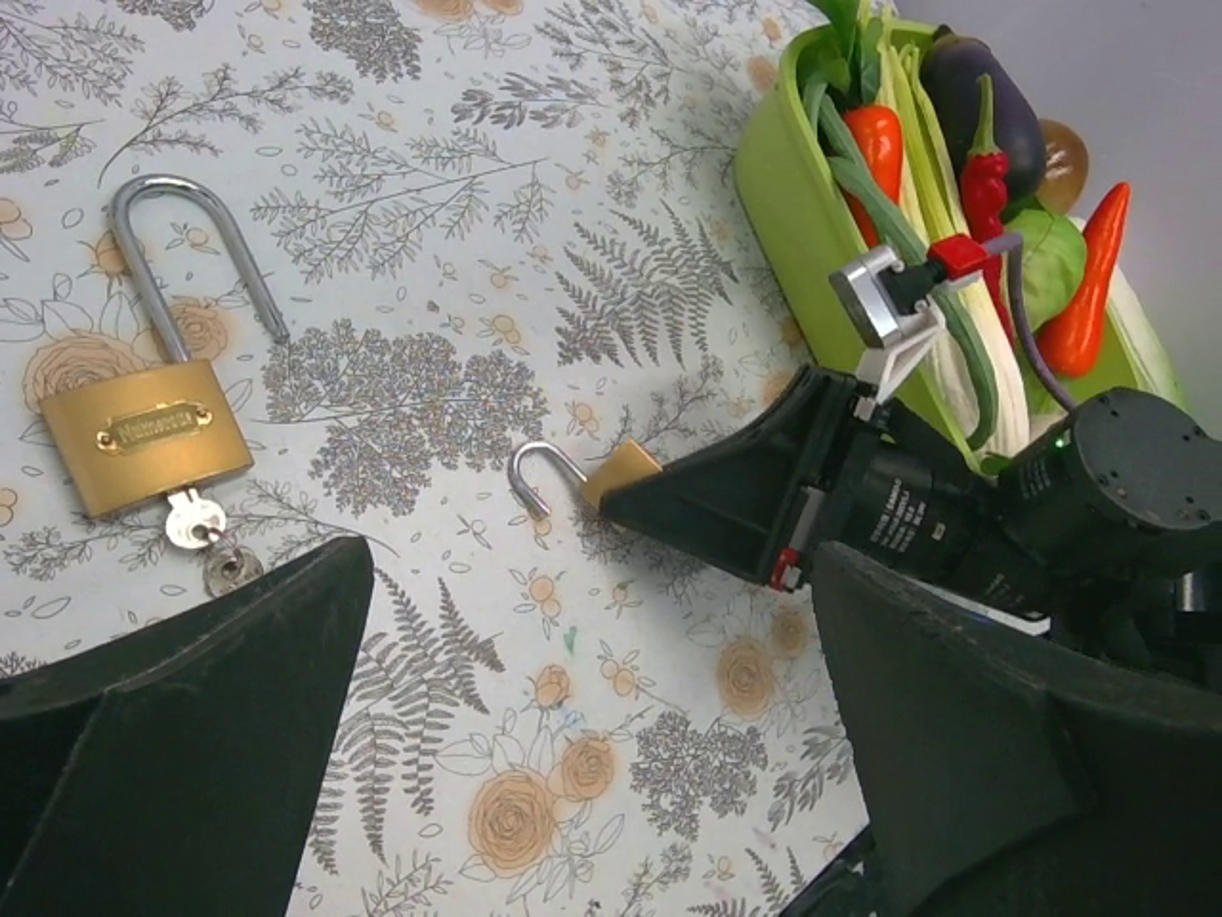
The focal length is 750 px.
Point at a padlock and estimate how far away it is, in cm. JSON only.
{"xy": [138, 438], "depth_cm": 26.2}
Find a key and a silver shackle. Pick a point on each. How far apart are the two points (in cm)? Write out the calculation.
Key: at (197, 520), depth ≈ 27.4 cm
Silver shackle: at (149, 186), depth ≈ 29.9 cm
Difference across the image ≈ 13.7 cm
Depth difference = 29.9 - 27.4 = 2.5 cm
Straight-line distance = sqrt(difference across the image^2 + depth difference^2) = sqrt(13.7^2 + 2.5^2) = 13.9 cm
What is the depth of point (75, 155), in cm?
29.0
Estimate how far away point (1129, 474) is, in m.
0.257
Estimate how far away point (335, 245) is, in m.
0.339
